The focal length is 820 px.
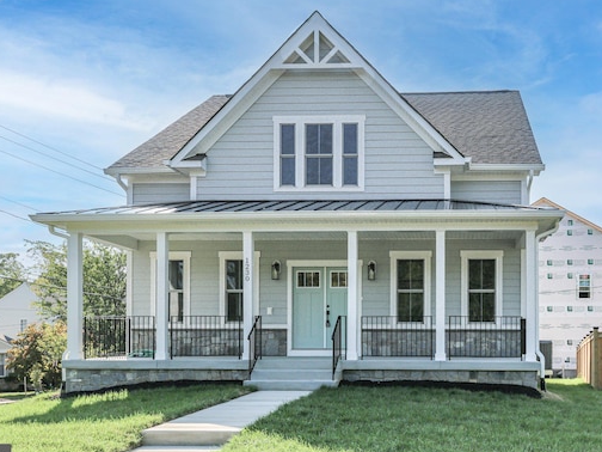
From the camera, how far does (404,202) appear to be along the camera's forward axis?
16.7 meters

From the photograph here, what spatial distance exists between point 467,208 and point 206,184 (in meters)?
5.79

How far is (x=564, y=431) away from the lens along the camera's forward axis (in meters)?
10.4

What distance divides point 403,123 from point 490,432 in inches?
342

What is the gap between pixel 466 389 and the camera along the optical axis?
1468 cm

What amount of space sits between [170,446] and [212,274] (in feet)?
28.7

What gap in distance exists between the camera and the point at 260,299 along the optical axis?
59.6 feet

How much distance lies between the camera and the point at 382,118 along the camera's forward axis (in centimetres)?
1745

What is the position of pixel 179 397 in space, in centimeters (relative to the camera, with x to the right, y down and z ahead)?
(-199, 281, 1349)

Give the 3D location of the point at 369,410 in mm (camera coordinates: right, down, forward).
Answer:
(971, 2609, 11601)

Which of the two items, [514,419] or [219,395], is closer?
[514,419]

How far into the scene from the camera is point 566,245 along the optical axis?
52.8 m

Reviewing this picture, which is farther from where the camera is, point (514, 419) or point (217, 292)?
point (217, 292)

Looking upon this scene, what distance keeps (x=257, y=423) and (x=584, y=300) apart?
149 ft

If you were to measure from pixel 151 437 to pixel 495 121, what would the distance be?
1331 centimetres

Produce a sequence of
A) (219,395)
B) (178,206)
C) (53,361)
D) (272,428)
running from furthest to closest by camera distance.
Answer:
(53,361)
(178,206)
(219,395)
(272,428)

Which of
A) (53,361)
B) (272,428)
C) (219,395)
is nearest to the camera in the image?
(272,428)

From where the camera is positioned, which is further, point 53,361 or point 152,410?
point 53,361

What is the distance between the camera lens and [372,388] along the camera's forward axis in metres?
14.6

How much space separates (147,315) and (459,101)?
399 inches

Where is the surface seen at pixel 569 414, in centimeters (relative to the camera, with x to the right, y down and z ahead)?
(398, 279, 1214)

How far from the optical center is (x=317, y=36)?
56.7ft

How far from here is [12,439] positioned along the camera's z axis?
9.94 m
